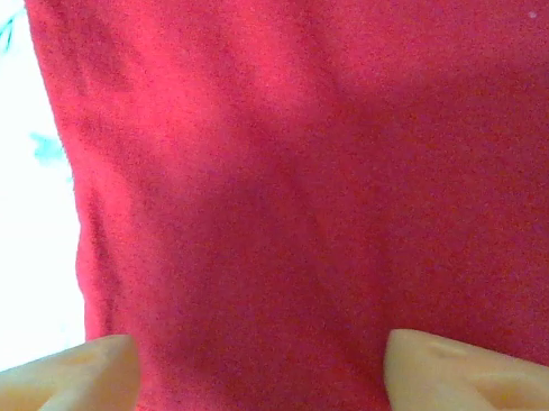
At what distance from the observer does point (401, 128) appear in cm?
8.8

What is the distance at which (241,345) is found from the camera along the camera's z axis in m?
0.102

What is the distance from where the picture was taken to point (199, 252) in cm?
10.4

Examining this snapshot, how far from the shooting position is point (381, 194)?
9.1 centimetres

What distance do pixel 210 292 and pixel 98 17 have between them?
7.1 centimetres

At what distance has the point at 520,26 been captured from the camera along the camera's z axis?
0.266 ft

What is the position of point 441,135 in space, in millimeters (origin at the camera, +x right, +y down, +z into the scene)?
(33, -14, 87)

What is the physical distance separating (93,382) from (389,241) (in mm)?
61

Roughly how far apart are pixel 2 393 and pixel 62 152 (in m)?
0.062

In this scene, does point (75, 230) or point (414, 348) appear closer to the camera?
point (414, 348)

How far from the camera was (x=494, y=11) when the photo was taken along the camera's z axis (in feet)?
0.268

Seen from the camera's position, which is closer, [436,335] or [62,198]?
[436,335]

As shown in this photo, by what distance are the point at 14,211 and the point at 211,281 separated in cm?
6.1

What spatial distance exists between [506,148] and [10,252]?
0.126m

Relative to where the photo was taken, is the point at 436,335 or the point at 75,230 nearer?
the point at 436,335

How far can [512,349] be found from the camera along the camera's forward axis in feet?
0.289

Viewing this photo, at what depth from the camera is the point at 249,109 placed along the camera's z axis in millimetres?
96

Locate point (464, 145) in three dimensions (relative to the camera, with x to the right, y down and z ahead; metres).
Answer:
(0.037, -0.012, 0.086)

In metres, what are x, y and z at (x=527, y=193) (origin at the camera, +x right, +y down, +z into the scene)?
(0.048, -0.002, 0.084)

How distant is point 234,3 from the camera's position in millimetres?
94
